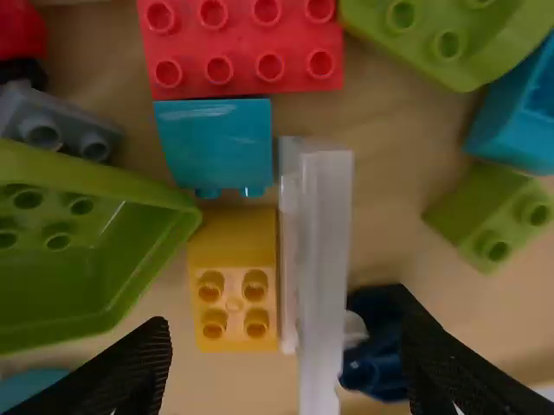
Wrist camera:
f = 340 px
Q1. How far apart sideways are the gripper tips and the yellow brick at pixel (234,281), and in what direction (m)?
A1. 0.018 m to the left, more or less.

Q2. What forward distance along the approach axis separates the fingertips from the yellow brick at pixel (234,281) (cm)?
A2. I'd say 2.7 cm.

